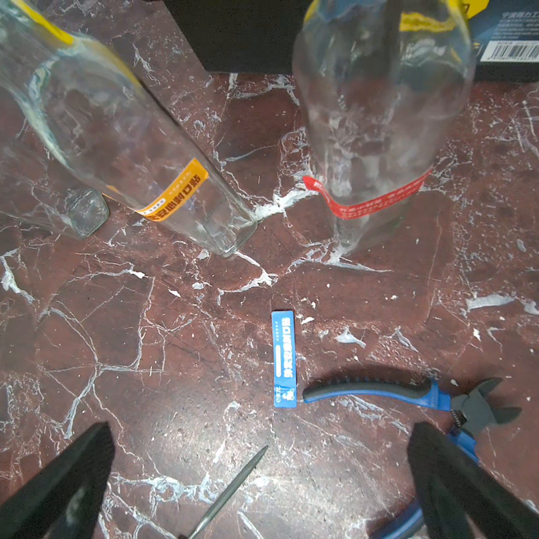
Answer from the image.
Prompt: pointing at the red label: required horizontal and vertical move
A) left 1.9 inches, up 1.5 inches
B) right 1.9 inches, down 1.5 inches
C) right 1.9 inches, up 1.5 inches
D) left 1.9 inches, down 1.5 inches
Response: C

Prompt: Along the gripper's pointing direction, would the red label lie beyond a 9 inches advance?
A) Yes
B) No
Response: B

